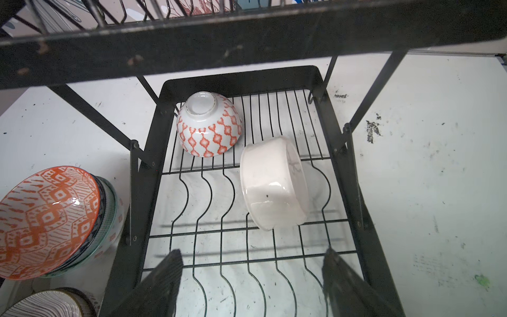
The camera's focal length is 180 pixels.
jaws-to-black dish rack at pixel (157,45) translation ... left: 1 inch, up: 4 inches and forward: 1 inch
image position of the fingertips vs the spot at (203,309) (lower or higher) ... higher
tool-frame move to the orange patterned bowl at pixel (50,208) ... left: 11 inches, down: 3 inches and forward: 5 inches
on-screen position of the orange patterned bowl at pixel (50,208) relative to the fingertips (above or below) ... above
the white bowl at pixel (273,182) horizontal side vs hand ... right
